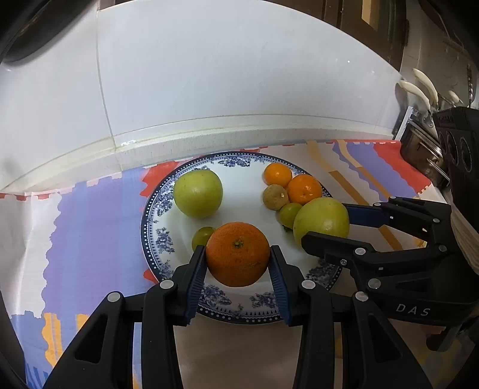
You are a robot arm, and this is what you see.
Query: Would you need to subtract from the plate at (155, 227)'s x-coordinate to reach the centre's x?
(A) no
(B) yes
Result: (A)
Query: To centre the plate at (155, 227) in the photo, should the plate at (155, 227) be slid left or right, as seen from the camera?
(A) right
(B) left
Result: (A)
